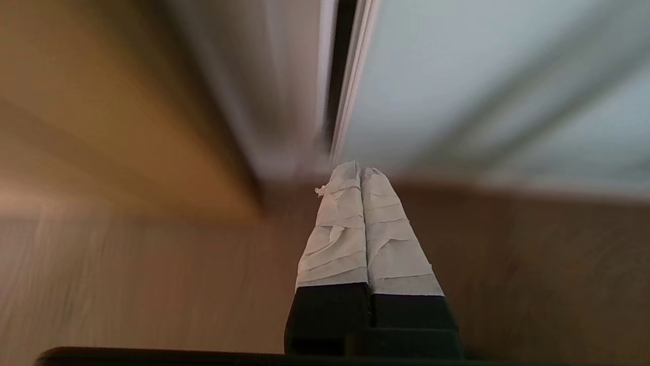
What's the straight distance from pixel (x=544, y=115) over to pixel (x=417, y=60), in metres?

0.288 metres.

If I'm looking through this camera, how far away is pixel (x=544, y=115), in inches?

22.7 inches.

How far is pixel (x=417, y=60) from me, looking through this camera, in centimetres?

44.7 centimetres.

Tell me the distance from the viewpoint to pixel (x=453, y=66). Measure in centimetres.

45.6 centimetres.

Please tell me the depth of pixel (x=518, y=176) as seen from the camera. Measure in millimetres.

848 millimetres.

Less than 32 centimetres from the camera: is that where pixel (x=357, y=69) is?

Nope.

